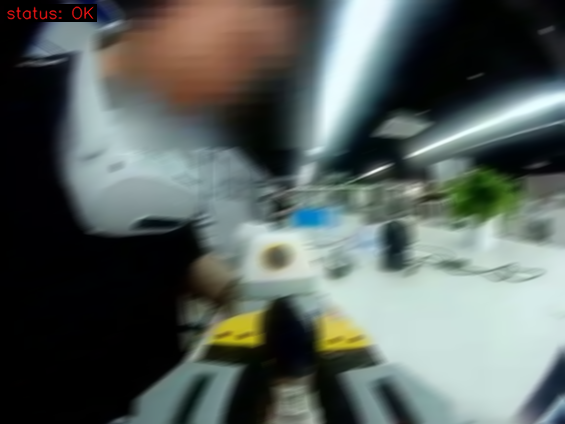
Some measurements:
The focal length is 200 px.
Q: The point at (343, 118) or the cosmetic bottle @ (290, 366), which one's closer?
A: cosmetic bottle @ (290, 366)
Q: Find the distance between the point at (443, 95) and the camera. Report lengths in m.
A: 2.07
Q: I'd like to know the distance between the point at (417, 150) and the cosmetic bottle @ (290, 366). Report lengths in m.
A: 5.19
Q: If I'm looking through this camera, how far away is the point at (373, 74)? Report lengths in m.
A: 2.15
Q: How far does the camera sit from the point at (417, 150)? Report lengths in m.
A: 3.92
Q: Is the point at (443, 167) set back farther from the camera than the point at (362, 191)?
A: No.
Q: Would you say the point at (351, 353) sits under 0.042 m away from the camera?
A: No.
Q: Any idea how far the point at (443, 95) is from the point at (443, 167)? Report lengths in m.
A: 1.97
